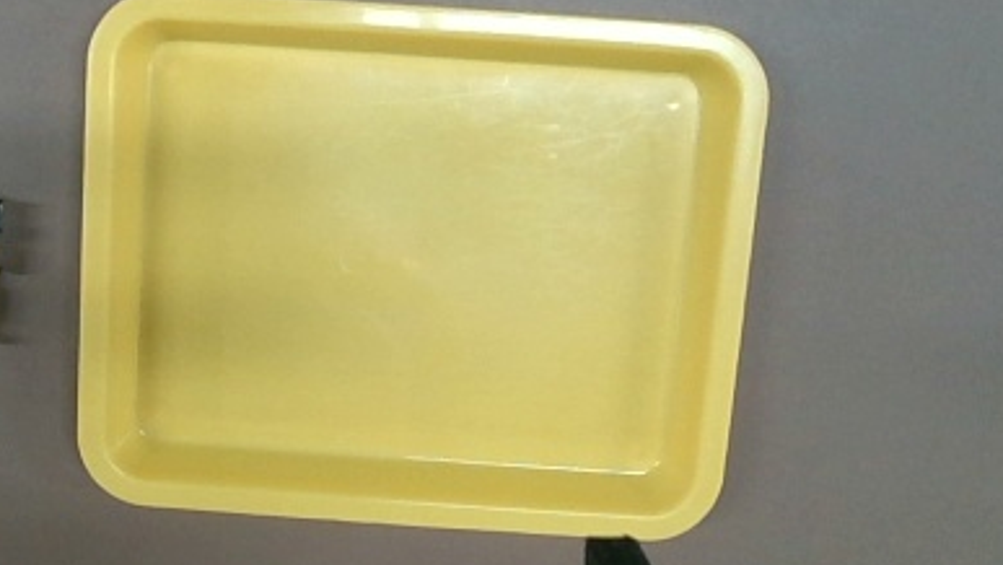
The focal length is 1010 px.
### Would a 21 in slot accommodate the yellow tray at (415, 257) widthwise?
Yes.

